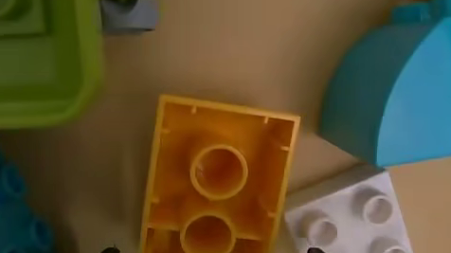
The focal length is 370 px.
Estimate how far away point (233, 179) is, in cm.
8.3
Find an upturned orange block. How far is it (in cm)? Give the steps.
Location: (208, 238)
Endpoints: (143, 221), (273, 240)
Size in pixels = sqrt((273 - 143)^2 + (240 - 221)^2) = 131 px
True size: about 2.9 cm
Depth = focal length * true size / size in pixels = 370 * 2.9 / 131 = 8.2 cm
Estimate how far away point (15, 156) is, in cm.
10.3
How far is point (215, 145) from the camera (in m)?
0.08
